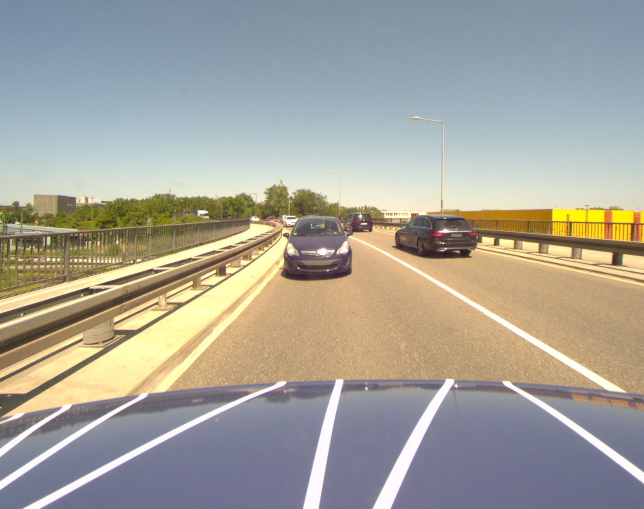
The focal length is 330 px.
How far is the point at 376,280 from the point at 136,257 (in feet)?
21.3

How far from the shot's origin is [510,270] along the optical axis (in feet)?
28.5

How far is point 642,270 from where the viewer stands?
755cm

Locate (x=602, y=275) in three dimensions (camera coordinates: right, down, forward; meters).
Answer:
(6.45, 0.49, 7.21)

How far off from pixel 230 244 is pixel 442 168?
1677 centimetres

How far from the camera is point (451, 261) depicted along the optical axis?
10193 millimetres

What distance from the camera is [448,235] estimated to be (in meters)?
9.61

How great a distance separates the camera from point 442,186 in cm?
2410

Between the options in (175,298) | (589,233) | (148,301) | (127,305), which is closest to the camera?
(127,305)

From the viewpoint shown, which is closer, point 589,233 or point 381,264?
point 381,264

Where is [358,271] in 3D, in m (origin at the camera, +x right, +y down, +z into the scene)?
(1.06, 0.47, 9.10)

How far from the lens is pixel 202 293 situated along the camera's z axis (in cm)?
671

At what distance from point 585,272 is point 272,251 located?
10428mm

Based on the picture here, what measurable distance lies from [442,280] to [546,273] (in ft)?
9.43

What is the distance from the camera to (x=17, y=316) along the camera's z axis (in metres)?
5.25

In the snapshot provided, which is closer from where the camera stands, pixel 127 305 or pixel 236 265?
pixel 127 305

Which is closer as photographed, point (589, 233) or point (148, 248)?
point (148, 248)

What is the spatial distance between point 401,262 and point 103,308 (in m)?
8.42

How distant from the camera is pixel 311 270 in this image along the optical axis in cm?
746

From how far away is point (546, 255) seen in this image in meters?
10.1

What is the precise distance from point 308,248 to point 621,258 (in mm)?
7517

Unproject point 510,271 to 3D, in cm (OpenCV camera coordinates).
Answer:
(498, 44, 838)

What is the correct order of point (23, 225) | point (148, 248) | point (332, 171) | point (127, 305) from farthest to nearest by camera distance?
point (23, 225) > point (332, 171) > point (148, 248) > point (127, 305)
